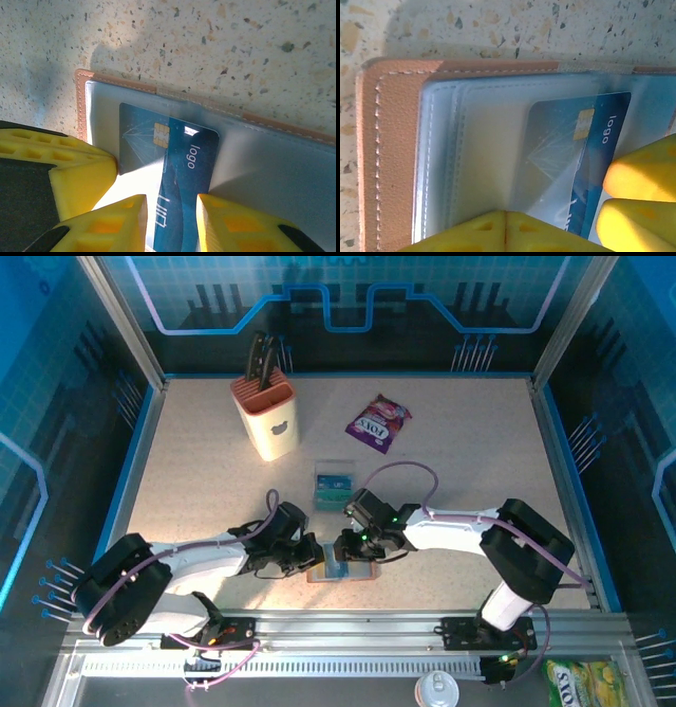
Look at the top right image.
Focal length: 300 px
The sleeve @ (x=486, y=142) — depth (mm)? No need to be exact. Approximately 82 mm.
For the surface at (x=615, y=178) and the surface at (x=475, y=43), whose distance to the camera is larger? The farther one is the surface at (x=615, y=178).
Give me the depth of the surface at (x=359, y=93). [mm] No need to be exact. Estimated at 60 mm.
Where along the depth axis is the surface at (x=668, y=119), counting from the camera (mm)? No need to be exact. 152 mm or so.
